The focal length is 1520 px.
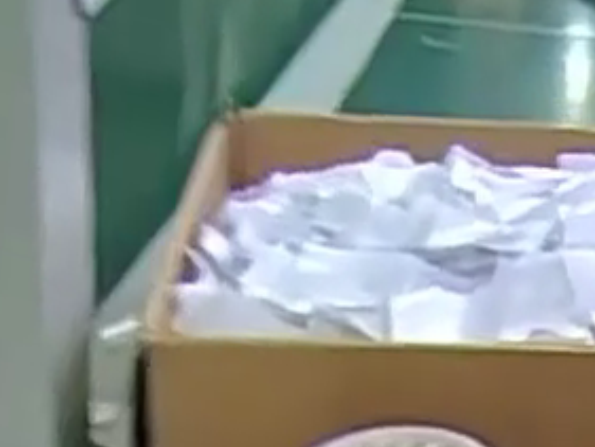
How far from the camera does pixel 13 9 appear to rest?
1.291 feet

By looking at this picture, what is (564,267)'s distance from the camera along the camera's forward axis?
1.462 feet

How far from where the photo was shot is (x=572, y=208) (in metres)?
0.480

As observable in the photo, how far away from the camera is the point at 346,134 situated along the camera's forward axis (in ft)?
1.937

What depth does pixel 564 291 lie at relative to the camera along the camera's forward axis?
43.8cm

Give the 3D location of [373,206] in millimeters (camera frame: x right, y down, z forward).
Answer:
(25, -6, 496)

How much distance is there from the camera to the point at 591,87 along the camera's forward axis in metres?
1.073

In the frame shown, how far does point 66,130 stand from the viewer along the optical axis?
41.6 centimetres

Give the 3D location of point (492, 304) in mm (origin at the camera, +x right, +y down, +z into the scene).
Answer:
(56, 23, 437)

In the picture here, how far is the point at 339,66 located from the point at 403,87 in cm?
23.5

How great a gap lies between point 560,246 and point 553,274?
0.055 feet

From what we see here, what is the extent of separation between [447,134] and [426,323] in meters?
0.172

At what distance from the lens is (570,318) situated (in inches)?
16.93

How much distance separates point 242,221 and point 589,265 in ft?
0.398

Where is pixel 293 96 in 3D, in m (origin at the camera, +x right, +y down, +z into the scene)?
(-0.003, -0.108, 1.306)

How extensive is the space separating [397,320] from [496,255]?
0.144ft

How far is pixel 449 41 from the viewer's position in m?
1.029
